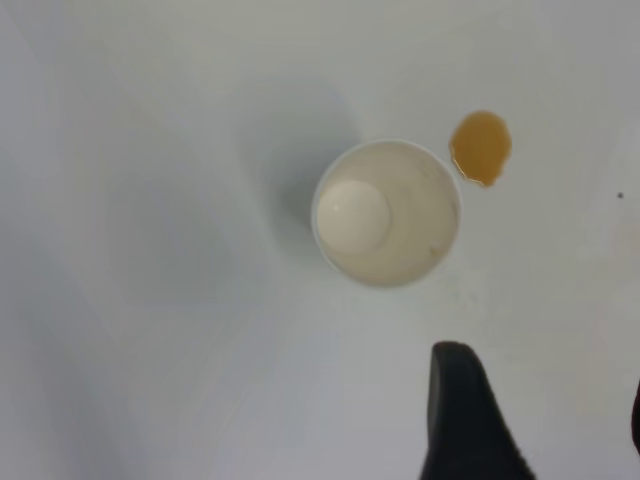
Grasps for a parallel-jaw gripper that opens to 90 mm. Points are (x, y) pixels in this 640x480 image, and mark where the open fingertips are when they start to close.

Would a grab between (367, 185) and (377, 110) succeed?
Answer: Yes

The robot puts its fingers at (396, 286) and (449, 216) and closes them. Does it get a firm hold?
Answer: No

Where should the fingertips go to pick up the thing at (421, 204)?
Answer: [[384, 232], [461, 270]]

